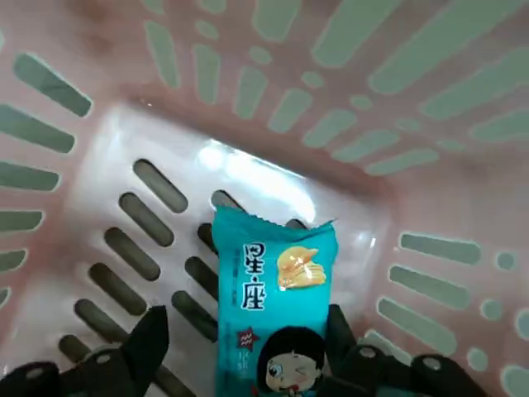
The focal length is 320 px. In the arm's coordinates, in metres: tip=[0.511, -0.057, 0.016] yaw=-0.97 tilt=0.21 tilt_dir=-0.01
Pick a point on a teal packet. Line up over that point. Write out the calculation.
Teal packet: pixel (274, 306)
Going straight down, the gripper lands at: (248, 312)
Gap right in the image ≈ 0.008 m
Gap up in the image ≈ 0.013 m
Image right, in the arm's axes = (cos(yaw), sin(yaw)) = (cos(-0.97), sin(-0.97)) = (0.565, -0.825)
Image up, in the arm's axes = (-sin(yaw), cos(yaw)) = (0.825, 0.565)
Move = gap right * image right + gap up * image up = 0.008 * (0.565, -0.825) + 0.013 * (0.825, 0.565) = (0.015, 0.001) m
New position = tip + move = (0.511, -0.057) + (0.015, 0.001) = (0.526, -0.056) m
Distance to move = sqrt(0.015^2 + 0.001^2) = 0.015 m
Lined up to begin with (within 0.02 m)? 0.015 < 0.02, so yes
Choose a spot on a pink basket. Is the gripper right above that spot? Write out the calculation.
Pink basket: pixel (431, 189)
Going straight down, the gripper lands at: (248, 312)
Gap right in the image ≈ 0.072 m
Gap up in the image ≈ 0.057 m
Image right, in the arm's axes = (cos(yaw), sin(yaw)) = (cos(-0.97), sin(-0.97)) = (0.565, -0.825)
Image up, in the arm's axes = (-sin(yaw), cos(yaw)) = (0.825, 0.565)
Move = gap right * image right + gap up * image up = 0.072 * (0.565, -0.825) + 0.057 * (0.825, 0.565) = (0.088, -0.027) m
New position = tip + move = (0.511, -0.057) + (0.088, -0.027) = (0.599, -0.084) m
Distance to move = sqrt(0.088^2 + (-0.027)^2) = 0.092 m
Lined up (within 0.02 m)? 0.092 >= 0.02, so no
